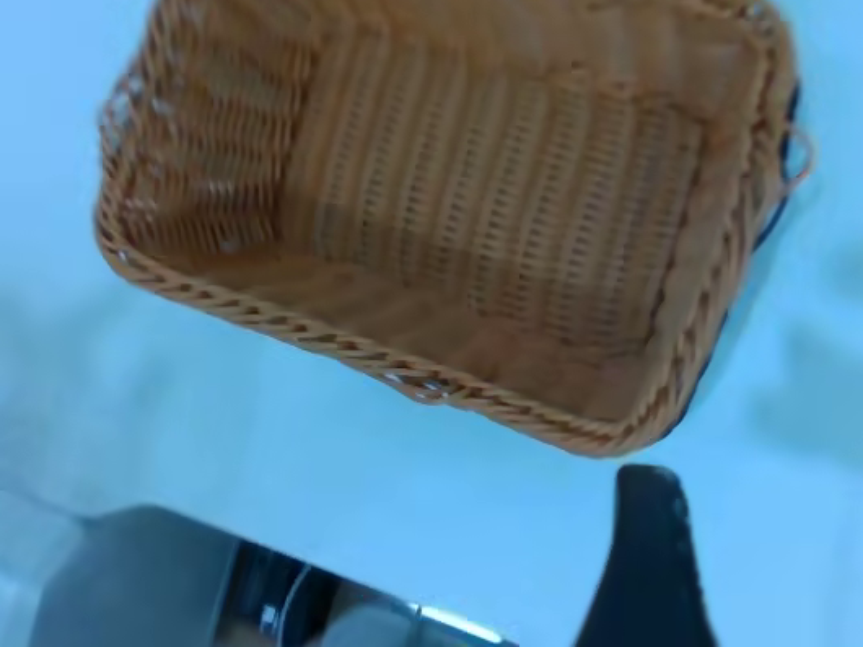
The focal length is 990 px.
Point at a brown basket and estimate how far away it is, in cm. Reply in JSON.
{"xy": [471, 191], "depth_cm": 56.8}
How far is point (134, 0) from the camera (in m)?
0.650
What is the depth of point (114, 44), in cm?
65.3
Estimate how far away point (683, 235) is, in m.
0.525
